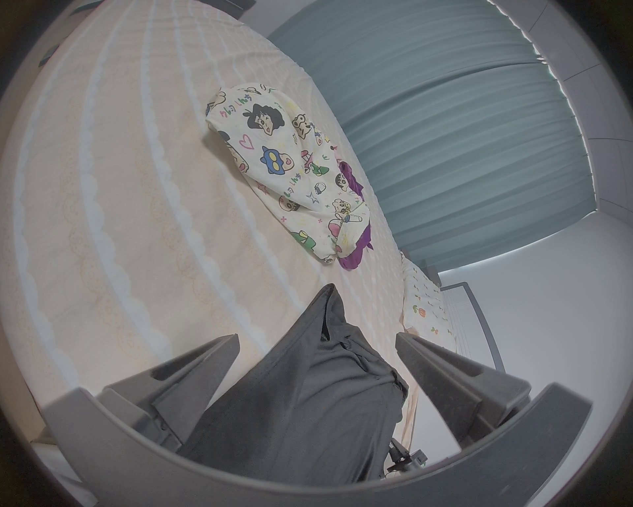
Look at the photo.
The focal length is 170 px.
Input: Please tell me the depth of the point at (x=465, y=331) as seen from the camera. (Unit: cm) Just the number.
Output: 72.7
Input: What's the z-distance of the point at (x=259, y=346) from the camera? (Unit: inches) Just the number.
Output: 6.5
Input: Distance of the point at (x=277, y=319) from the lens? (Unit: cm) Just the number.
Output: 19.7
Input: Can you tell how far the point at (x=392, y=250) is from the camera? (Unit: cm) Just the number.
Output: 96.8
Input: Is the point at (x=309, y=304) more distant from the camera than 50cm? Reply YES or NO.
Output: NO
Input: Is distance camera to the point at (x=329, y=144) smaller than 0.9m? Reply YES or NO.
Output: YES
